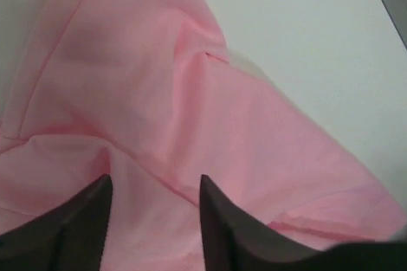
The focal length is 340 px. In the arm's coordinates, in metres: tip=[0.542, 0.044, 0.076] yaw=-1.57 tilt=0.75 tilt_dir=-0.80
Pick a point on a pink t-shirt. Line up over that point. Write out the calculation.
Pink t-shirt: at (167, 104)
Spot straight below the gripper: (114, 149)
Offset right in the image ~ 0.039 m
Offset up in the image ~ 0.017 m
Image right, in the arm's axes = (cos(yaw), sin(yaw)) = (cos(-1.57), sin(-1.57)) = (0.001, -1.000)
Image up, in the arm's axes = (-sin(yaw), cos(yaw)) = (1.000, 0.001)
Move = offset right * image right + offset up * image up = 0.039 * (0.001, -1.000) + 0.017 * (1.000, 0.001) = (0.017, -0.039) m
Target = tip + move = (0.542, 0.044) + (0.017, -0.039) = (0.559, 0.005) m
Length of the move = sqrt(0.017**2 + (-0.039)**2) = 0.043 m
Already lined up (within 0.02 m)? 0.043 >= 0.02, so no
